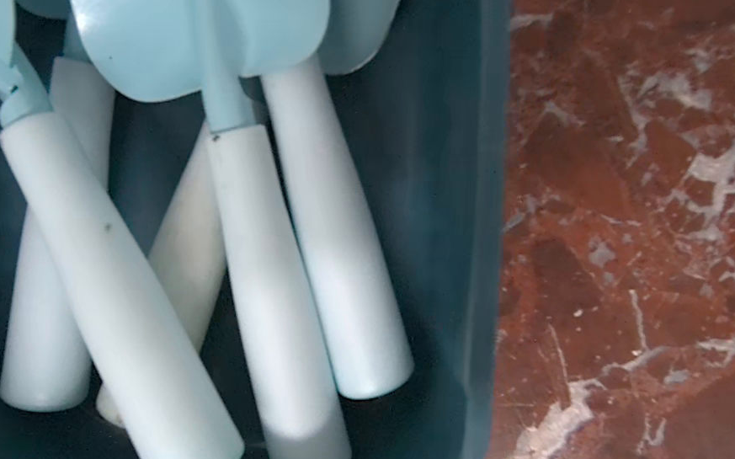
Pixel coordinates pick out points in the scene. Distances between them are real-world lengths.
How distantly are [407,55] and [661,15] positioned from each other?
81mm

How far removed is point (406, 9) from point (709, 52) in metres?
0.097

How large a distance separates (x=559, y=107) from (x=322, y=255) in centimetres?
8.9

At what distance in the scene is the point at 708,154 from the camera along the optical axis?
0.183m

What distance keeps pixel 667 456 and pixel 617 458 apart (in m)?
0.017

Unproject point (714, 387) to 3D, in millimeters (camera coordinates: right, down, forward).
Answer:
(119, 51, 189)

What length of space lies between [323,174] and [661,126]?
111 millimetres

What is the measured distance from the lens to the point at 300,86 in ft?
0.526

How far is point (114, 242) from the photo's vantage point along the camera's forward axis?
0.153 meters

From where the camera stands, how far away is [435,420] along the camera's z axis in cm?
16.1

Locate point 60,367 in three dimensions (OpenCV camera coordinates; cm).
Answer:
(-9.5, 4.0, 17.6)

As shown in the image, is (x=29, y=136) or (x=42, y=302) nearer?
(x=29, y=136)

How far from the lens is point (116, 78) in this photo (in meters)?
0.158

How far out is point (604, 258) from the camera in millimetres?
188

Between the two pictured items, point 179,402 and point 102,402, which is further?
point 102,402

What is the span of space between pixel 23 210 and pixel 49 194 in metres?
0.051

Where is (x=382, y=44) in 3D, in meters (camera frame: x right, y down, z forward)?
(0.005, -0.054, 0.183)

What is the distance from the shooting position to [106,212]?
0.154m

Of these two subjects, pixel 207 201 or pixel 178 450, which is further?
pixel 207 201

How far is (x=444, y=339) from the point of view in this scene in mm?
168

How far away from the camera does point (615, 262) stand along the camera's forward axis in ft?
0.615
